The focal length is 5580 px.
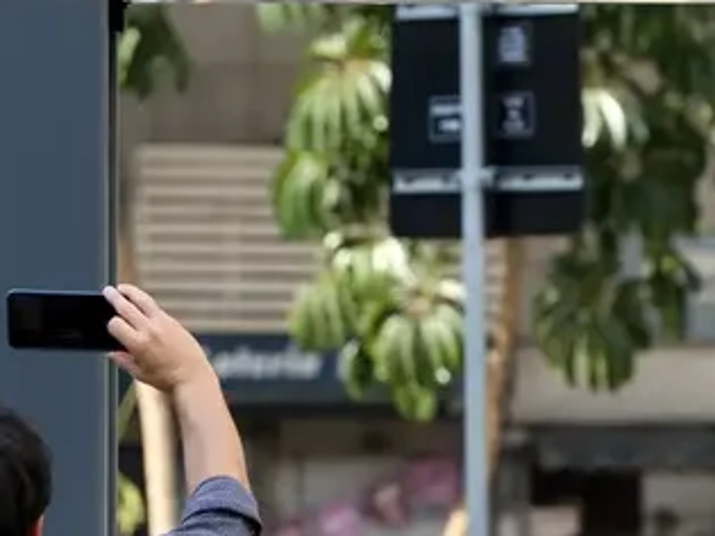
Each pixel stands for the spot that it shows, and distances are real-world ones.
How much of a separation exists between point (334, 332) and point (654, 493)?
10947 mm

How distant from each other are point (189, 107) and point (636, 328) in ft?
34.1

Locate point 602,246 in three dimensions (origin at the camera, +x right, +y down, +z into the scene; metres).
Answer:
(0.96, -0.08, 21.81)

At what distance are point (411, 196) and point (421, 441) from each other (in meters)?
13.9

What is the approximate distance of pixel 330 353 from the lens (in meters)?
31.1

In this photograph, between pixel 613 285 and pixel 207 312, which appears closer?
pixel 613 285

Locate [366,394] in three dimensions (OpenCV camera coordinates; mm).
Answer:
(37, 509, 22580)

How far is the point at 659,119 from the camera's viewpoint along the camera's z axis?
2168 centimetres

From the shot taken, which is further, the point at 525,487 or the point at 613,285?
the point at 525,487

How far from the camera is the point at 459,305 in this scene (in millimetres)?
21340

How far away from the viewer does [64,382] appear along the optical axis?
7793 millimetres

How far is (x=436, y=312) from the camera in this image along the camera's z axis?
21.1 m

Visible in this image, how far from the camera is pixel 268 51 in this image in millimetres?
32041

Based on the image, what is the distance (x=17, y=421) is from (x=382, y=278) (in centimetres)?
1535

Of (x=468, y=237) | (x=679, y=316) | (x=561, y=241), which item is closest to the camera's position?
(x=468, y=237)

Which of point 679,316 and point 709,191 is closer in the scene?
point 679,316

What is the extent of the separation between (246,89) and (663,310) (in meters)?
10.5

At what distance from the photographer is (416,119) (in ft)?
60.8

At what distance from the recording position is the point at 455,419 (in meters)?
31.6

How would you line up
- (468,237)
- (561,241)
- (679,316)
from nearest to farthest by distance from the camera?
(468,237), (679,316), (561,241)

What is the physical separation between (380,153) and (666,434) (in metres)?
10.4

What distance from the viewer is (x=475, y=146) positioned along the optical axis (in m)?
17.8

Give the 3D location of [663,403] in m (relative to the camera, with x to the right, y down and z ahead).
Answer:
(1.73, 0.76, 31.60)
